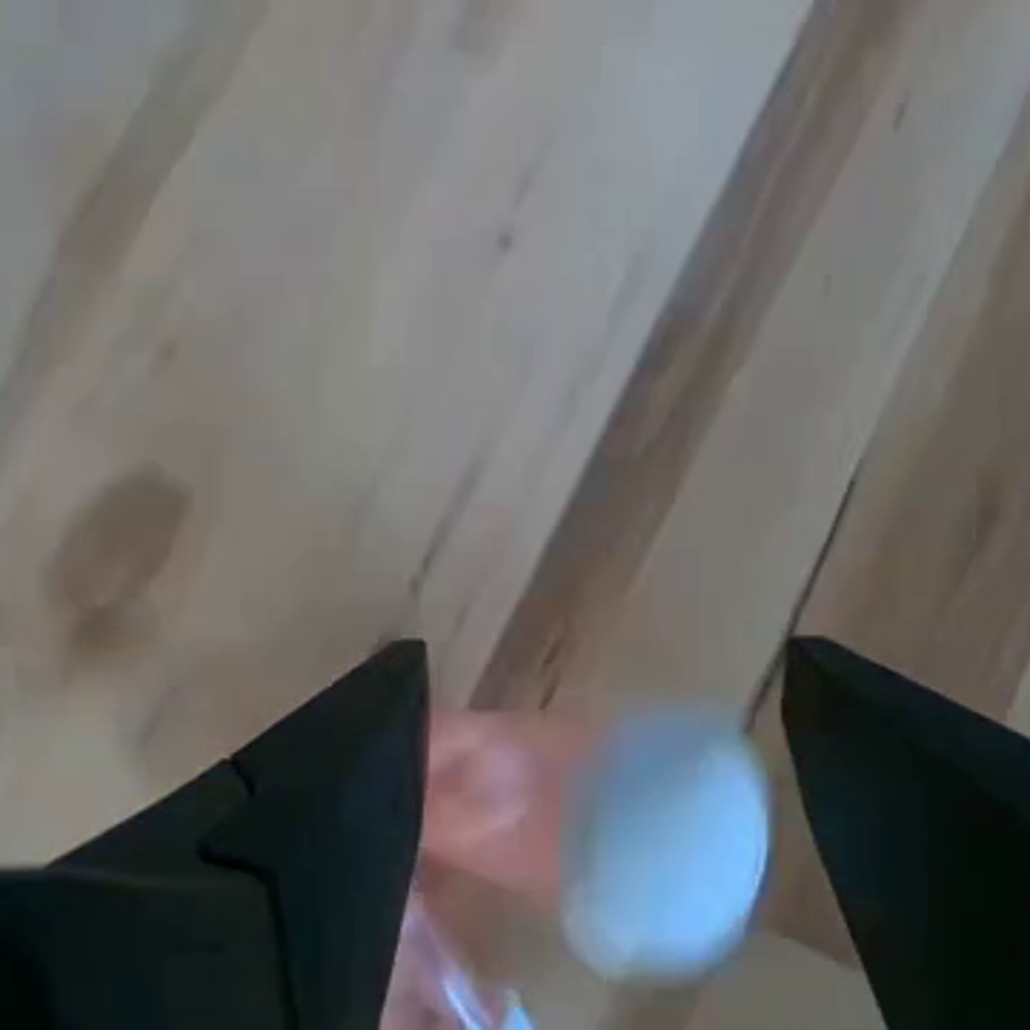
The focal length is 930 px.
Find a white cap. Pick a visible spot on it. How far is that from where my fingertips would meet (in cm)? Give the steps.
Where the fingertips would meet: pixel (622, 674), depth ~ 10.9 cm
White cap: pixel (670, 805), depth ~ 15.9 cm
Forward = object depth - fingertip depth = 15.9 - 10.9 = 5.0 cm
Right of the fingertips ~ 1.3 cm
Down from the fingertips ~ 3.1 cm
Straight-line distance = sqrt(forward**2 + right**2 + down**2) = sqrt(5.0**2 + 1.3**2 + 3.1**2) = 6.0 cm
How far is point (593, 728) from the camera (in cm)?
16.0
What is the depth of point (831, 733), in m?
0.09
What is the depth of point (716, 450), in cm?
16.5
